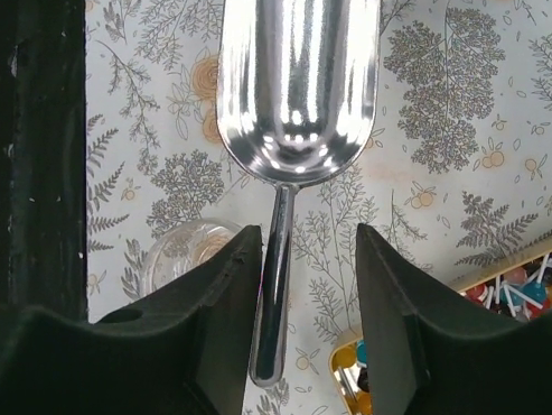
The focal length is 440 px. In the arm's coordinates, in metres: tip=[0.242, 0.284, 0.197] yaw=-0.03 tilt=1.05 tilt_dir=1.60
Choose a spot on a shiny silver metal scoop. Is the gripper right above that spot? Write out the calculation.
Shiny silver metal scoop: pixel (298, 45)
Spot straight below the gripper: (337, 247)
Error right in the image ~ -0.004 m
Error up in the image ~ 0.066 m
Image right, in the arm's axes = (cos(yaw), sin(yaw)) = (cos(-0.03), sin(-0.03)) = (1.000, -0.030)
Image up, in the arm's axes = (-sin(yaw), cos(yaw)) = (0.030, 1.000)
Move = error right * image right + error up * image up = -0.004 * (1.000, -0.030) + 0.066 * (0.030, 1.000) = (-0.002, 0.066) m
New position = tip + move = (0.242, 0.284) + (-0.002, 0.066) = (0.240, 0.350) m
Distance to move = sqrt((-0.002)**2 + 0.066**2) = 0.066 m
Lined up (within 0.02 m)? 0.066 >= 0.02, so no
